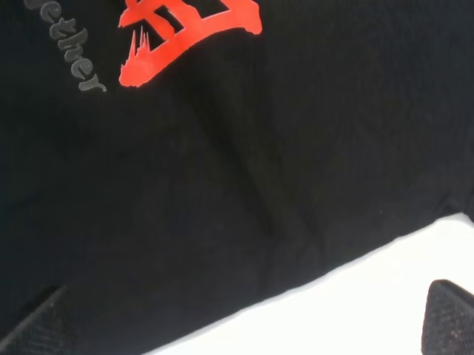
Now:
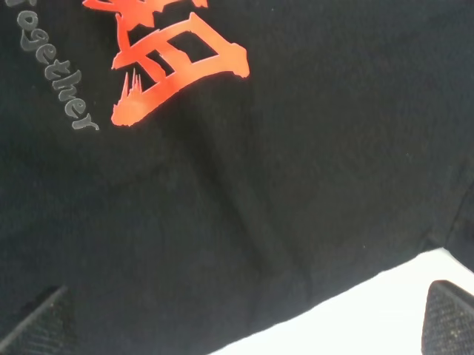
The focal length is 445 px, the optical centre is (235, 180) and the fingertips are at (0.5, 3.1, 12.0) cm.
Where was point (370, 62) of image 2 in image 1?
[390, 18]
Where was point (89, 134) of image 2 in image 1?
[95, 96]
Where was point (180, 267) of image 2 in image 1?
[188, 233]
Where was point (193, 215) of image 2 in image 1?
[202, 180]
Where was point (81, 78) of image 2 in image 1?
[87, 37]
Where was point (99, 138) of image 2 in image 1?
[106, 100]
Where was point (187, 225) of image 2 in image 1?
[196, 191]
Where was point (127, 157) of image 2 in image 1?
[135, 120]
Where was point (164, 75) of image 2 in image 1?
[172, 33]
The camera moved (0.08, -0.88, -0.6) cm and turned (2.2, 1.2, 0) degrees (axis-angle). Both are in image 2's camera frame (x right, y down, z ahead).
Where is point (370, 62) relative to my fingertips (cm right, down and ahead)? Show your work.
Match in image 1: (390, 18)
Lens distortion: small
Without the rotation = (390, 18) rotated by (-2.2, -1.2, 0) degrees = (378, 38)
Shift in y = 38 - 62 = -24 px
Pixels from centre = 38 - 180 = -142 px
Depth = (focal length × move down - pixels from centre × move ahead) / shift = (445 × (-0.88) - (-142) × (-0.6)) / (-24) = (-391.6 - 85.2) / (-24) = -476.8 / (-24) = 19.9 cm
Right of the camera = (x - centre x) × depth / focal length = (370 - 235) × 19.9 / 445 = 6.0 cm
Down from the camera = (y - centre y) × depth / focal length = (62 - 180) × 19.9 / 445 = -5.3 cm
Offset = (right, down, depth) - fingertips = (6.0, -5.3, 19.9) - (0.5, 3.1, 12.0) = (5.5, -8.4, 7.9) cm
Between the fingers? no
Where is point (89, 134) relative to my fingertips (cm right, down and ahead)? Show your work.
Match in image 1: (95, 96)
Lens distortion: small
Without the rotation = (95, 96) rotated by (-2.2, -1.2, 0) degrees = (86, 113)
Shift in y = 113 - 134 = -21 px
Pixels from centre = 113 - 180 = -67 px
Depth = (focal length × move down - pixels from centre × move ahead) / shift = (445 × (-0.88) - (-67) × (-0.6)) / (-21) = (-391.6 - 40.2) / (-21) = -431.8 / (-21) = 20.6 cm
Right of the camera = (x - centre x) × depth / focal length = (89 - 235) × 20.6 / 445 = -6.8 cm
Down from the camera = (y - centre y) × depth / focal length = (134 - 180) × 20.6 / 445 = -2.1 cm
Offset = (right, down, depth) - fingertips = (-6.8, -2.1, 20.6) - (0.5, 3.1, 12.0) = (-7.3, -5.2, 8.6) cm
Between the fingers? no
